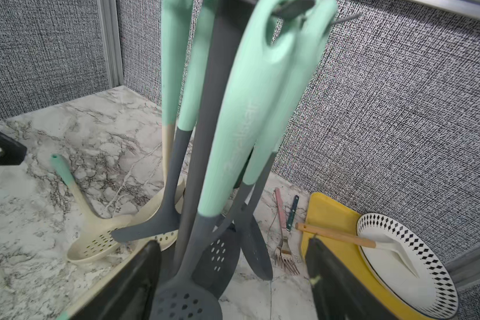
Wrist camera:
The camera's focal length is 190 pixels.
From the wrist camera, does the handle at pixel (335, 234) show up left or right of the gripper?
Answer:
right
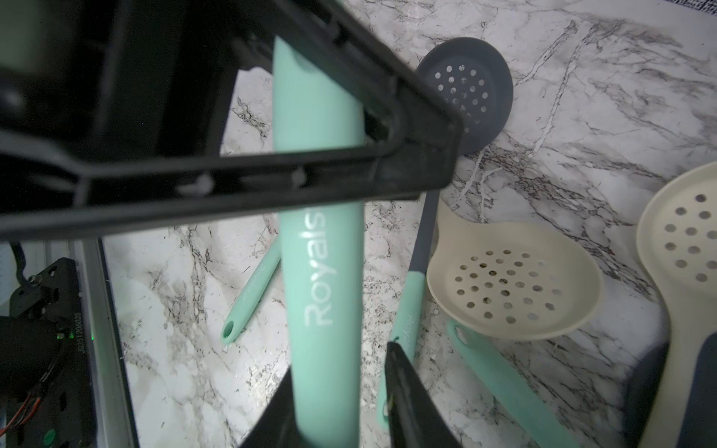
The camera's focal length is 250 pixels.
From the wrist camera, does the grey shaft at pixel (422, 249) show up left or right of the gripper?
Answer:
right
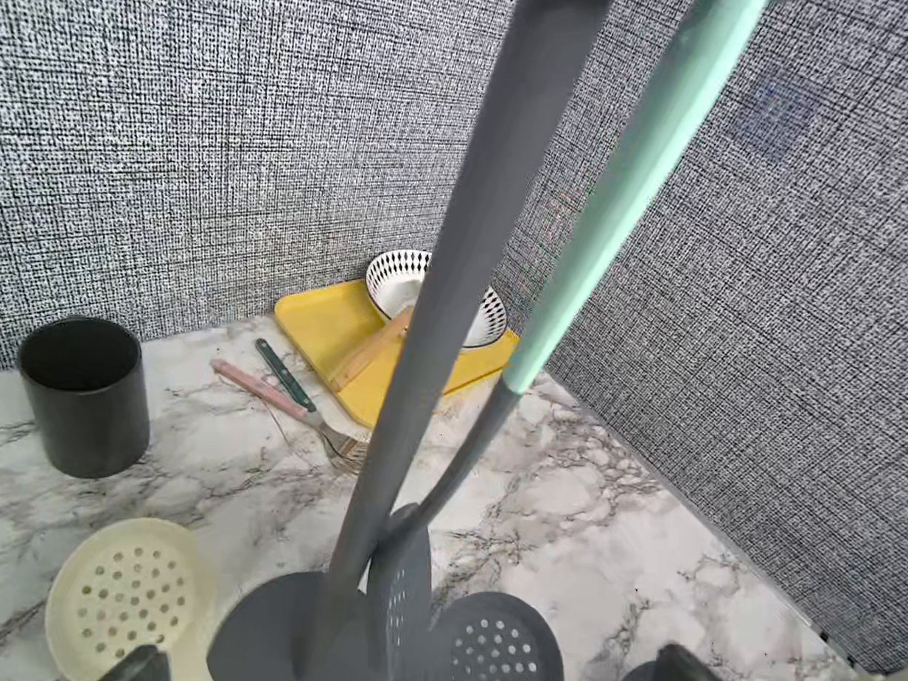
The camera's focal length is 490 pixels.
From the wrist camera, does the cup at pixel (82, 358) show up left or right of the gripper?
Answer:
left
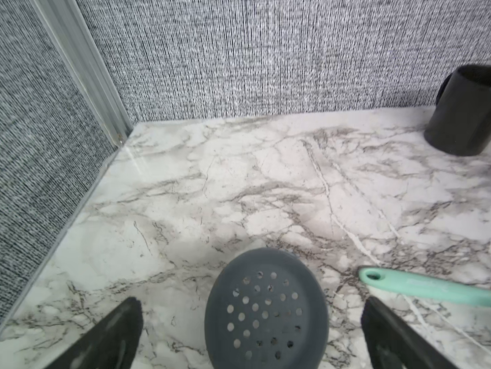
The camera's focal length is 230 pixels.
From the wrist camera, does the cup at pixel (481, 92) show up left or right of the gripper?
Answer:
right
